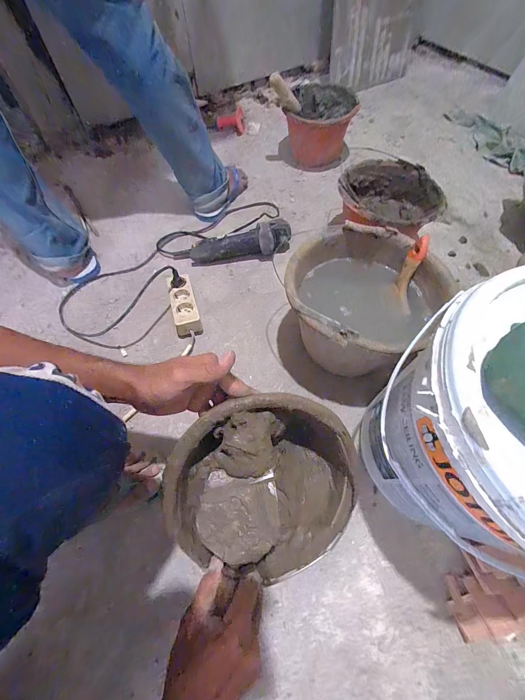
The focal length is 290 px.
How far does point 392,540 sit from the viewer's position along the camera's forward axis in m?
0.49

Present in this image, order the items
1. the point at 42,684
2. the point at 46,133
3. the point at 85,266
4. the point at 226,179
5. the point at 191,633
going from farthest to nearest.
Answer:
1. the point at 46,133
2. the point at 226,179
3. the point at 85,266
4. the point at 42,684
5. the point at 191,633

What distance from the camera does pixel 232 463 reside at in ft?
1.09

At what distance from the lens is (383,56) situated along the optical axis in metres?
1.23

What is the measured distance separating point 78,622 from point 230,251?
0.76 metres

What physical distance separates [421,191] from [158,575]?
101.7 cm

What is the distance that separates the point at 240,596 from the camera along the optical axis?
315 mm

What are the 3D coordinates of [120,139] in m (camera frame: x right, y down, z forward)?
(-0.499, -0.741, 1.013)

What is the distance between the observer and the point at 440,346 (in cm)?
29.4

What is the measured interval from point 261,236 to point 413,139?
2.788ft

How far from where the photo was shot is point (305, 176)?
95.7 centimetres

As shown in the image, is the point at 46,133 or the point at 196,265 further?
the point at 46,133

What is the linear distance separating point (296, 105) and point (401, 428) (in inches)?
38.94

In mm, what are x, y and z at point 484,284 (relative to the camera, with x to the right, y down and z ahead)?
(235, -69, 304)

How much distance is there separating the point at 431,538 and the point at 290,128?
116.8 cm

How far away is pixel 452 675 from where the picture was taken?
0.41m

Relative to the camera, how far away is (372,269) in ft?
1.88

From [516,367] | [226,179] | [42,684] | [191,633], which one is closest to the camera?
[516,367]

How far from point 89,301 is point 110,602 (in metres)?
0.61

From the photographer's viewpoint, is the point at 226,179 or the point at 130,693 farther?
the point at 226,179

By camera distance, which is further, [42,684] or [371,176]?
[371,176]

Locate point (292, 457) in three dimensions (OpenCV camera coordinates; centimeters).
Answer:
(4.3, 15.4, 41.1)

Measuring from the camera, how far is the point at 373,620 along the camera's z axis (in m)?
0.44
